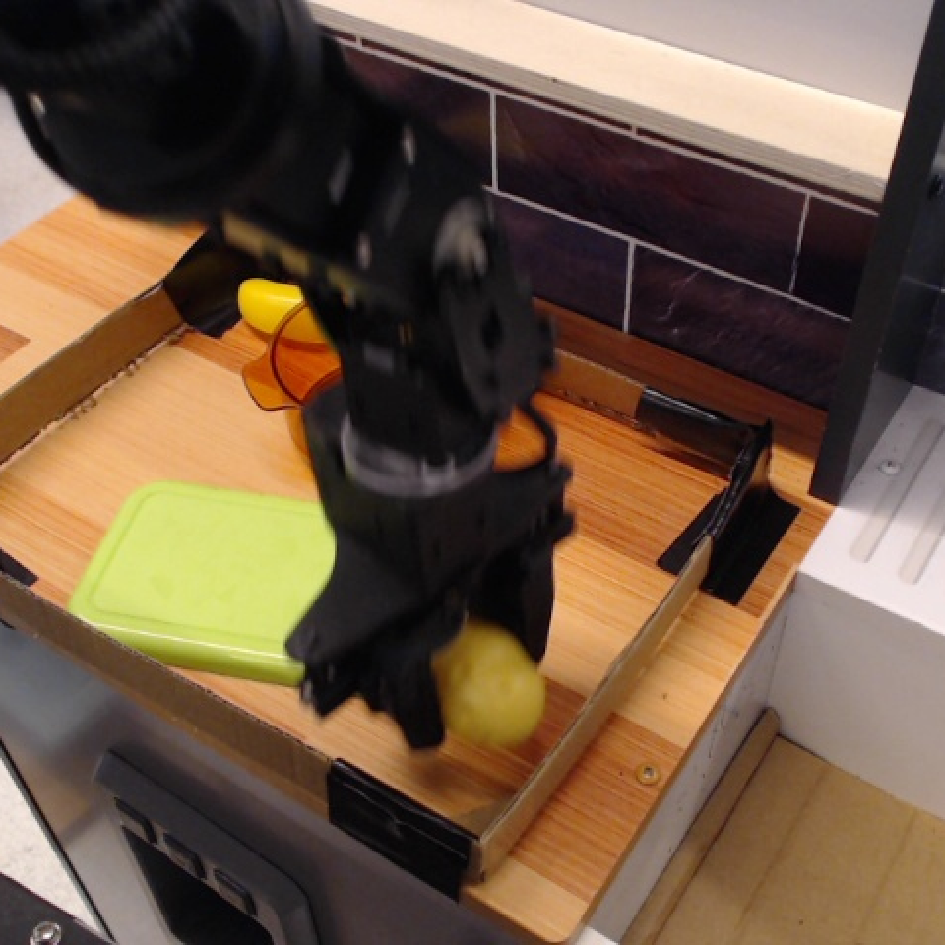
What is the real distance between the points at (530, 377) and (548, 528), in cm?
8.0
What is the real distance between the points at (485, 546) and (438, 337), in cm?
7.6
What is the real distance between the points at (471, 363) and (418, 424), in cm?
2.5
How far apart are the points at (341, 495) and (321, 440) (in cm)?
1.9
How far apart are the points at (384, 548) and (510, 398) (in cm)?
6.2
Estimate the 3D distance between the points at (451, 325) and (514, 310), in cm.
2.8
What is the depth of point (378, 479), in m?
0.29
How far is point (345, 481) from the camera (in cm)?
32.3
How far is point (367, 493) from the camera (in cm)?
31.6
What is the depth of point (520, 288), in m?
0.30
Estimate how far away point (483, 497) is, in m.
0.32
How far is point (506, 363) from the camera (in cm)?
28.5
